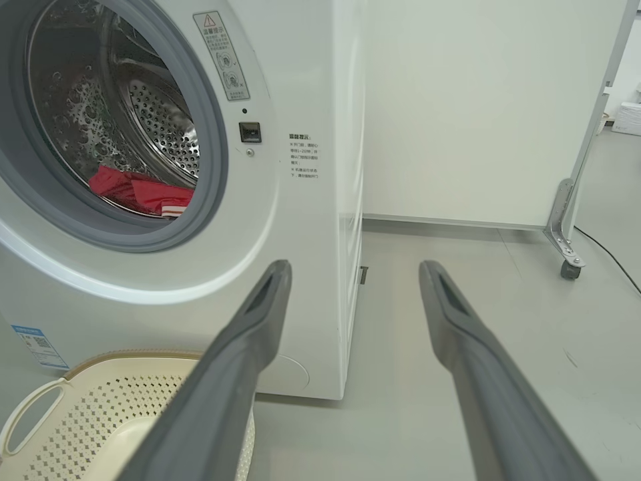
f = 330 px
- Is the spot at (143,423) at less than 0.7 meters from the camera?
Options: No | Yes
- Yes
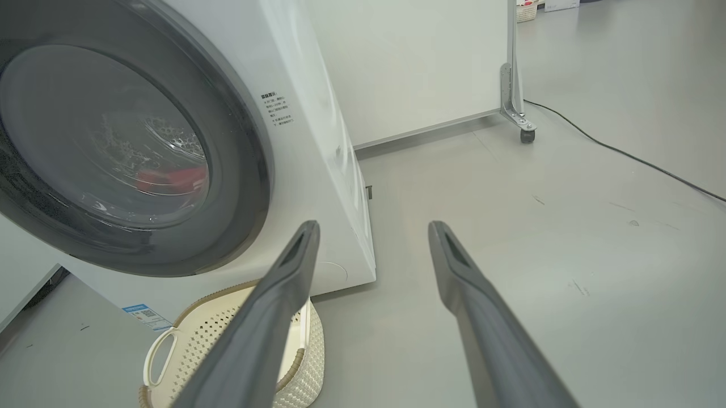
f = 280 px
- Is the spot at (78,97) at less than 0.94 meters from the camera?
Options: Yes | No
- Yes
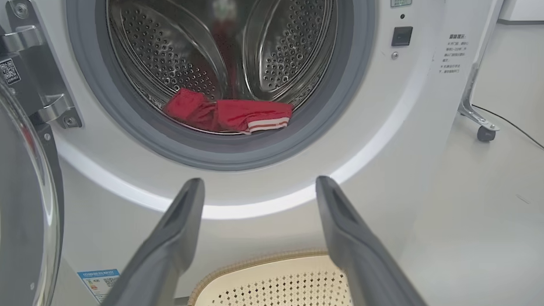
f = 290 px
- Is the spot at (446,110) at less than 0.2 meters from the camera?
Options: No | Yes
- No
